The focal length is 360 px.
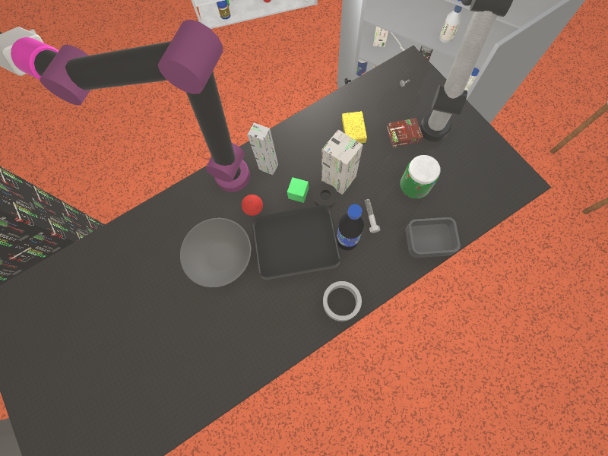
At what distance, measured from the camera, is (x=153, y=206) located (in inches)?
41.62

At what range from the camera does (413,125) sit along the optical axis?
1.07 meters

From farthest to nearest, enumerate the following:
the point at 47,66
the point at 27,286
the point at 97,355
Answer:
the point at 27,286 → the point at 97,355 → the point at 47,66

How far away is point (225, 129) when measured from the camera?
2.642ft

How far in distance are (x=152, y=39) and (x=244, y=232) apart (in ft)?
7.01

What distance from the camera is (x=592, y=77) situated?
7.224 feet

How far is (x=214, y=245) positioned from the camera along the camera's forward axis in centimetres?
100.8

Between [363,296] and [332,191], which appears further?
[332,191]

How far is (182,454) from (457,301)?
151.2 cm

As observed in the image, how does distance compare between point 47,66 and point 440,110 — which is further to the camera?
point 440,110

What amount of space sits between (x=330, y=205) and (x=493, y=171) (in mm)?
485

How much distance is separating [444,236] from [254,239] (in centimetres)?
52.2

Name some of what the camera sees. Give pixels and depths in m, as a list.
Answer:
- sponge (354, 126): 1.073 m
- box (404, 132): 1.066 m
- tray (432, 237): 0.990 m

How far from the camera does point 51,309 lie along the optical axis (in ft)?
3.20

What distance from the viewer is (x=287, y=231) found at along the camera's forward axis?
1013 millimetres

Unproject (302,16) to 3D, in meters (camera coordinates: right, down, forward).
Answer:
(-0.008, -1.433, 2.445)

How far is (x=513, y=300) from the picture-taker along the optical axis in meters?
1.82

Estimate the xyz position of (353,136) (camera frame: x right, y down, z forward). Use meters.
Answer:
(0.147, -0.270, 1.063)
